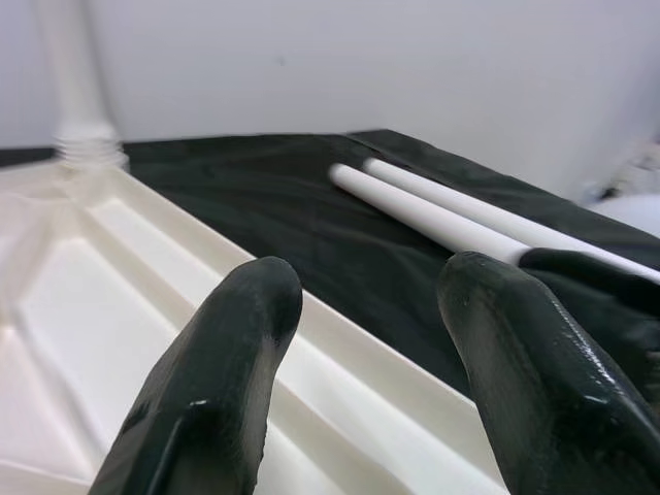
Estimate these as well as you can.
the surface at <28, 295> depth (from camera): 9.5 inches
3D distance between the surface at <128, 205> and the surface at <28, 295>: 3.6 inches
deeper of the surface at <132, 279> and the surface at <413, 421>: the surface at <132, 279>
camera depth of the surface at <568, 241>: 12.8 inches
